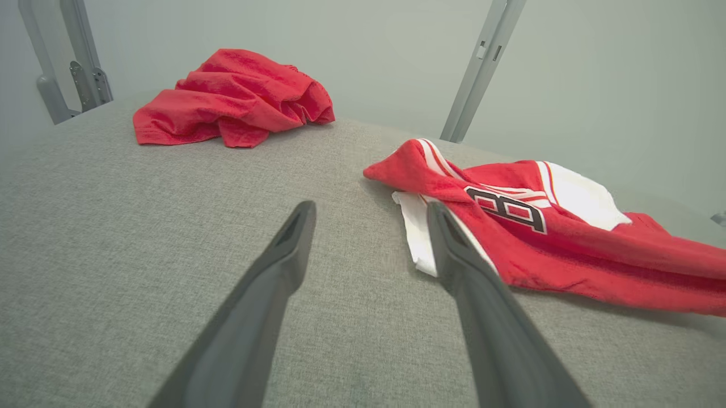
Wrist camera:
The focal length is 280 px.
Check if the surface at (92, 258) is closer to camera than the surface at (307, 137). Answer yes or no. Yes
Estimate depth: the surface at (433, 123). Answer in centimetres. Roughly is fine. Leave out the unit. 77
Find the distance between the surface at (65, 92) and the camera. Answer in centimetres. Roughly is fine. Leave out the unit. 68
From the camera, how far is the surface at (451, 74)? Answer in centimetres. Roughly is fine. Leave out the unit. 69
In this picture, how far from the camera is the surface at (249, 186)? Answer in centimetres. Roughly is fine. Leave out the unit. 26
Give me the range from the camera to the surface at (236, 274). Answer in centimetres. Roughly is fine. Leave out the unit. 19
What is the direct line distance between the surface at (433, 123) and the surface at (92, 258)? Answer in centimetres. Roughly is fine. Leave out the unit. 74
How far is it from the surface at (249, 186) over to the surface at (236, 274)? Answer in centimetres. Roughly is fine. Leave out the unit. 9
